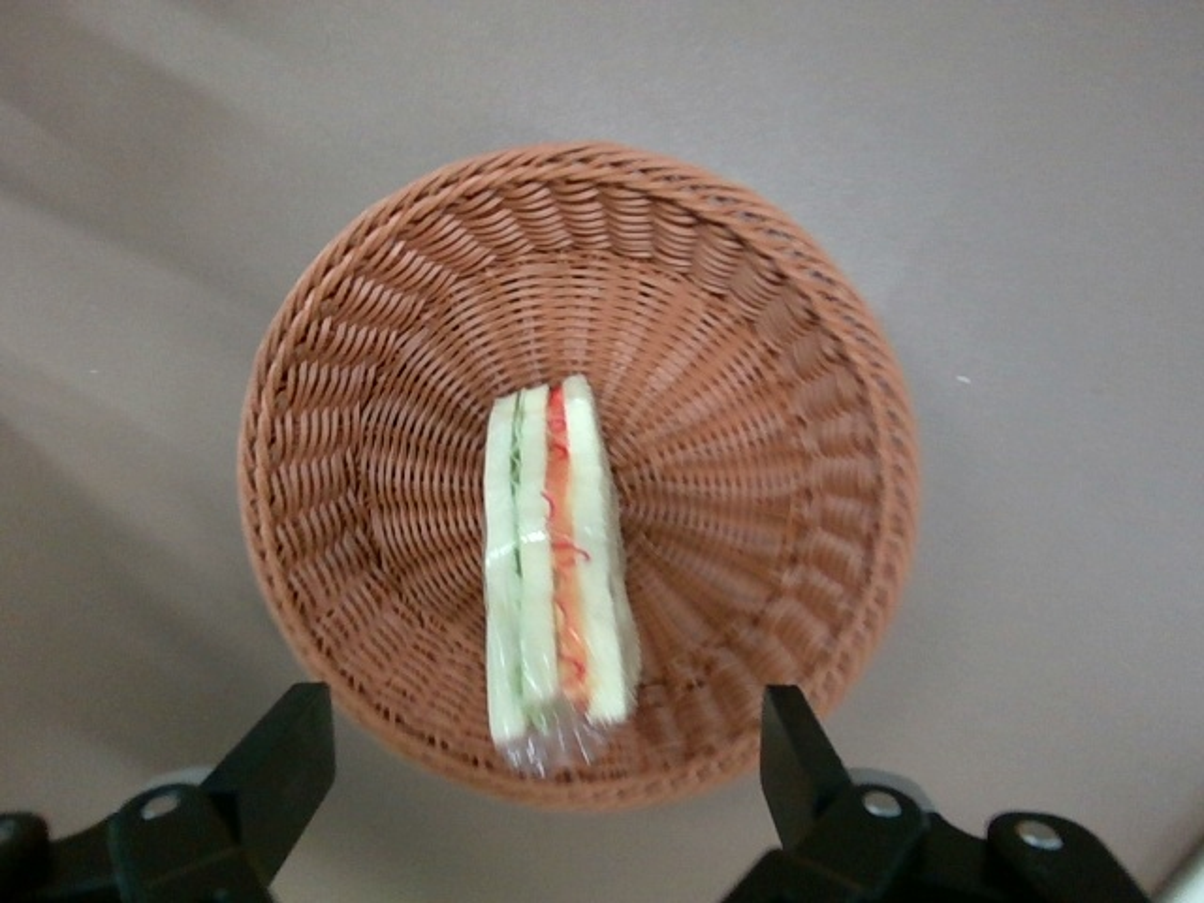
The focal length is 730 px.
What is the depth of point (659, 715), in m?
0.357
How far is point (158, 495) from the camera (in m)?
0.379
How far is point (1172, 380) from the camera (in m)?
0.338
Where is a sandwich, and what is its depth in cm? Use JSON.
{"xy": [552, 555], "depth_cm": 28.0}
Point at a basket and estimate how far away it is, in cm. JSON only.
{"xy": [755, 339], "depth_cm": 34.0}
